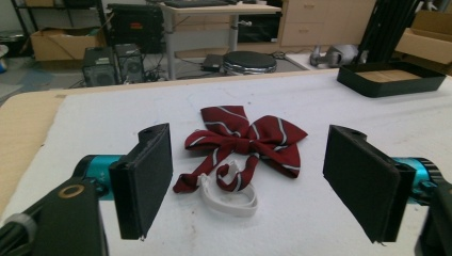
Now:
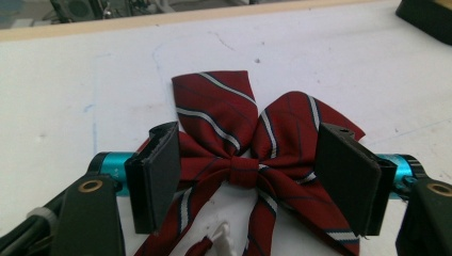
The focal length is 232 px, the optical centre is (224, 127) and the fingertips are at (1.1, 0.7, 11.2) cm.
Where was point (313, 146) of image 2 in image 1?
[278, 136]
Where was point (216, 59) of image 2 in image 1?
[225, 101]
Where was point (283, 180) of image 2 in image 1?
[262, 146]
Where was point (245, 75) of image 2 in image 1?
[242, 107]
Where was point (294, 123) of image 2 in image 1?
[268, 127]
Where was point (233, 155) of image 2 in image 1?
[237, 137]
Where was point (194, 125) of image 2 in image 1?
[215, 127]
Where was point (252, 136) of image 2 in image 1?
[246, 132]
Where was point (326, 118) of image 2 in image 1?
[287, 127]
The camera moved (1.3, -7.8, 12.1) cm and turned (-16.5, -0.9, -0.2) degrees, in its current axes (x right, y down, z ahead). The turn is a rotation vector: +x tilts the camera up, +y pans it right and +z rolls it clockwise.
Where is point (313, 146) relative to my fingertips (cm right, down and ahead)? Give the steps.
Same point in image 1: (278, 136)
Lens distortion: small
With the camera's turn undone = (278, 136) rotated by (16.5, 0.9, 0.2) degrees = (284, 68)
Shift in y = 68 - 146 = -78 px
Pixels from centre = 68 - 127 = -59 px
Depth = (focal length * move down - pixels from centre * move ahead) / shift = (232 * (-7.8) - (-59) * 12.1) / (-78) = (-1809.6 - (-713.9)) / (-78) = -1095.7 / (-78) = 14.0 cm
Right of the camera = (x - centre x) * depth / focal length = (313 - 224) * 14.0 / 232 = 5.4 cm
Down from the camera = (y - centre y) * depth / focal length = (146 - 127) * 14.0 / 232 = 1.1 cm
Offset = (right, down, depth) - fingertips = (5.4, 1.1, 14.0) - (1.1, 0.7, 11.2) = (4.3, 0.4, 2.8) cm
Between the fingers? no
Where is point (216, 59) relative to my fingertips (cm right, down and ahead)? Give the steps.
Same point in image 1: (225, 101)
Lens distortion: small
With the camera's turn undone = (225, 101) rotated by (16.5, 0.9, 0.2) degrees = (229, 29)
Shift in y = 29 - 59 = -30 px
Pixels from centre = 29 - 127 = -98 px
Depth = (focal length * move down - pixels from centre * move ahead) / shift = (232 * (-7.8) - (-98) * 12.1) / (-30) = (-1809.6 - (-1185.8)) / (-30) = -623.8 / (-30) = 20.8 cm
Right of the camera = (x - centre x) * depth / focal length = (216 - 224) * 20.8 / 232 = -0.7 cm
Down from the camera = (y - centre y) * depth / focal length = (59 - 127) * 20.8 / 232 = -6.1 cm
Offset = (right, down, depth) - fingertips = (-0.7, -6.1, 20.8) - (1.1, 0.7, 11.2) = (-1.8, -6.8, 9.6) cm
Between the fingers? no
